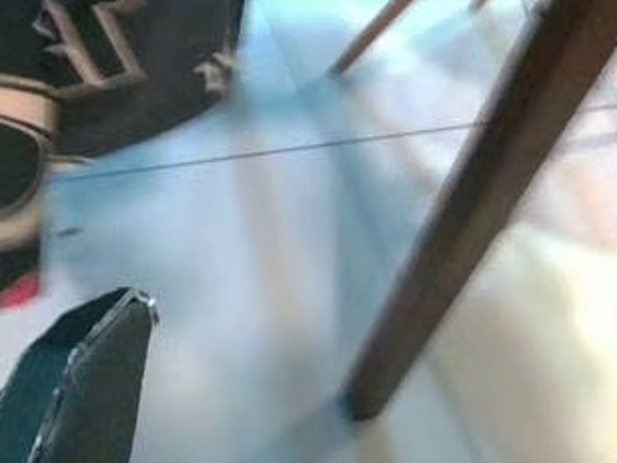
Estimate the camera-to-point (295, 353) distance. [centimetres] 97cm.
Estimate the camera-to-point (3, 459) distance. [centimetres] 8cm.
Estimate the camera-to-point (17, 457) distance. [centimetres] 8cm.
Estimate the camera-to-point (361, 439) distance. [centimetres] 92cm.
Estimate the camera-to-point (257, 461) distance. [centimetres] 89cm.
